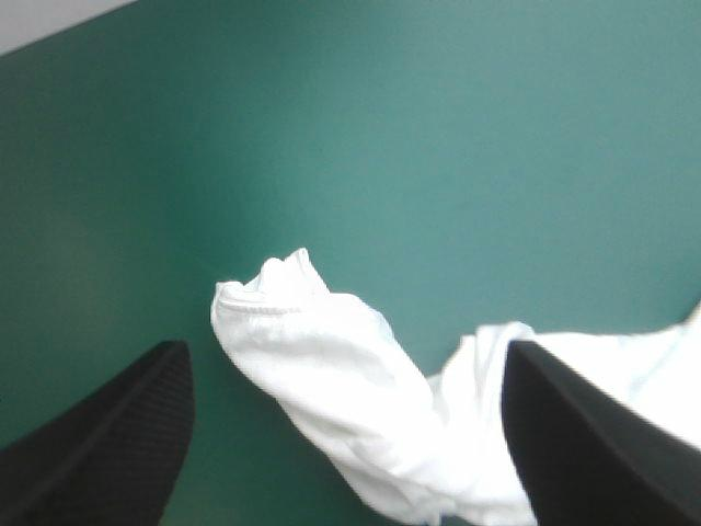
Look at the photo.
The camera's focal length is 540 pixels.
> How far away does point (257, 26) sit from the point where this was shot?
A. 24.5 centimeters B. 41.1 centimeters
B
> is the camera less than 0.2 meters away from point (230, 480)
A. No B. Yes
A
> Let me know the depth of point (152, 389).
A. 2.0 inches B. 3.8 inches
B
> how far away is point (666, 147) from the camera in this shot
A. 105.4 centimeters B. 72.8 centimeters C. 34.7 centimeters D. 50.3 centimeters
C
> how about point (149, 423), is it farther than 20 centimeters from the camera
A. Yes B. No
B
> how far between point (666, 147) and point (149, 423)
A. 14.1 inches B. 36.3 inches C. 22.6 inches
A
